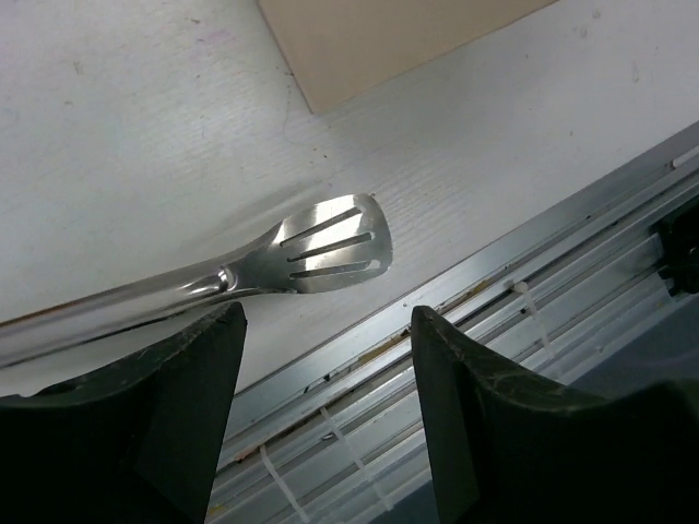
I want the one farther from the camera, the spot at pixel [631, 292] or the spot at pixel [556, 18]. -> The spot at pixel [631, 292]
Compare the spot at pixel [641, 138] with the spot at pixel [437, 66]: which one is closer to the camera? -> The spot at pixel [437, 66]
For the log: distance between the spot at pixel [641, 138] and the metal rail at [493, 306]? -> ~17.1cm
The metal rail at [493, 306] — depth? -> ~31.4cm
